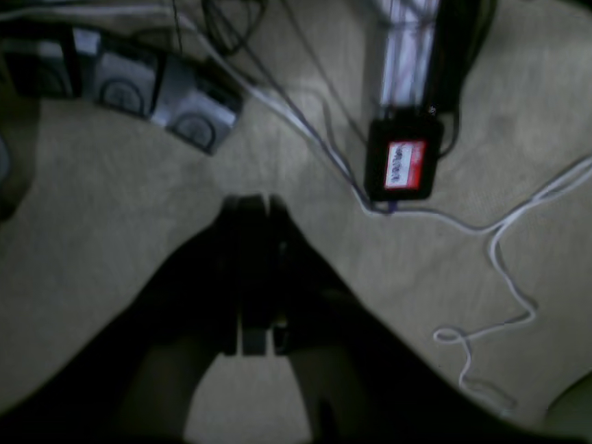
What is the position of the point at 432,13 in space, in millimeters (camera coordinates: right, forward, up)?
(163, 476, 254)

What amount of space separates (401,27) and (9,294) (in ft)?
3.254

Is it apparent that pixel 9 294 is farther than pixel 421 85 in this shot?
Yes

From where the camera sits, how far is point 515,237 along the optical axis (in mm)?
758

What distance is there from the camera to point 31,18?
1.585ft

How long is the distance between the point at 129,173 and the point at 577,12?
0.726 metres

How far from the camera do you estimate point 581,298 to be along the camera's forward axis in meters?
0.842

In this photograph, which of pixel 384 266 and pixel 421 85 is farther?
pixel 384 266

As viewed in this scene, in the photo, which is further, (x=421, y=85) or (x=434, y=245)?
(x=434, y=245)

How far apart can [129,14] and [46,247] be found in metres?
0.526

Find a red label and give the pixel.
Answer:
(405, 163)

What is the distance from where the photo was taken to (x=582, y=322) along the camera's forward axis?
87.9 cm

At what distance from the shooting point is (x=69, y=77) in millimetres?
522

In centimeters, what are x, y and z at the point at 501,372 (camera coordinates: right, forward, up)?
(49.8, 97.8, -36.9)

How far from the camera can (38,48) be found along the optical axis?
0.492 m

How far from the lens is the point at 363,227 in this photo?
0.745 meters

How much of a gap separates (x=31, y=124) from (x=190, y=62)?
1.025 ft

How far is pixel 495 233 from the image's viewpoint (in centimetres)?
75.6
